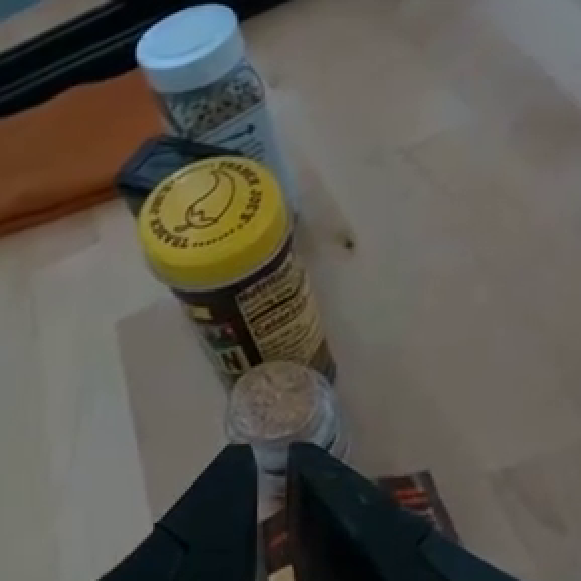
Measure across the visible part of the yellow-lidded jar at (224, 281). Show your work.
Real span ≈ 3.9 cm
Endpoints: (176, 296), (294, 261)
Span in the image = √((294 - 176)² + (296 - 261)²) = 123 px
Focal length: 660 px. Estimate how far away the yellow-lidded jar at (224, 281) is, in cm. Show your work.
Depth = focal length · real span / span in the image = 660 · 3.9 / 123 = 20.9 cm
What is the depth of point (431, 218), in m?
0.316
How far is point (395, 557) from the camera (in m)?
0.066
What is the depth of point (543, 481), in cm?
23.3
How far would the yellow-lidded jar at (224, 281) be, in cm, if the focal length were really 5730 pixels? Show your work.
Depth = focal length · real span / span in the image = 5730 · 3.9 / 123 = 181.7 cm
